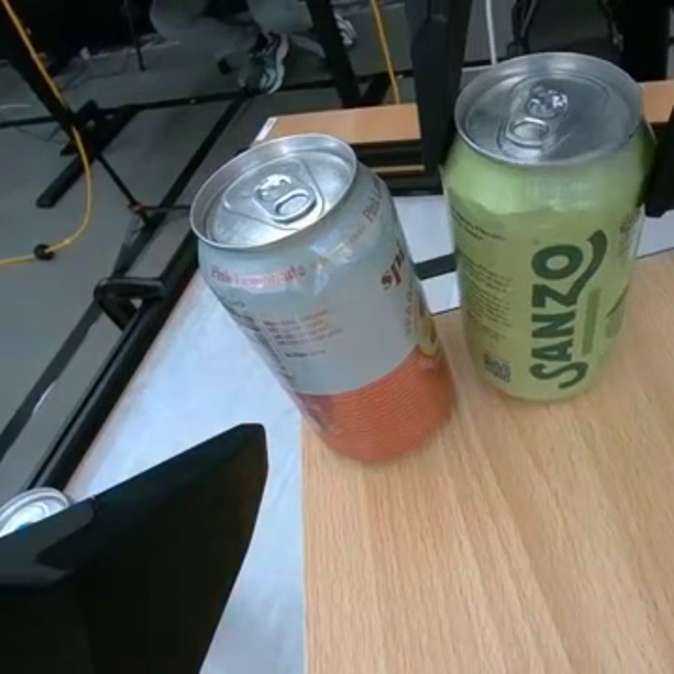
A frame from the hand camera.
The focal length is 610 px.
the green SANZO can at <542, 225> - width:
6.2 cm
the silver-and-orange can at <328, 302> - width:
5.9 cm
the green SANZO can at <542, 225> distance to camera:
18.0 cm
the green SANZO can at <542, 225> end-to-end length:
13.0 cm
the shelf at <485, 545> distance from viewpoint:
22.6 cm
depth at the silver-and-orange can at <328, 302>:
18.2 cm
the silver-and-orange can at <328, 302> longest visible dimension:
12.8 cm
